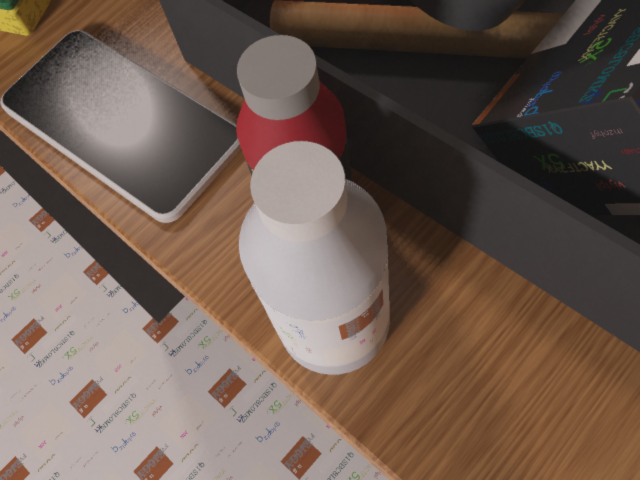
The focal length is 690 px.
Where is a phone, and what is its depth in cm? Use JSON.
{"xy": [123, 124], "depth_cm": 39.4}
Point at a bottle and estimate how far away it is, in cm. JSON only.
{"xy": [317, 258], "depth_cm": 23.0}
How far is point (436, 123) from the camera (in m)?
0.38
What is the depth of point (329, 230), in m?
0.22
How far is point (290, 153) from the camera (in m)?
0.22
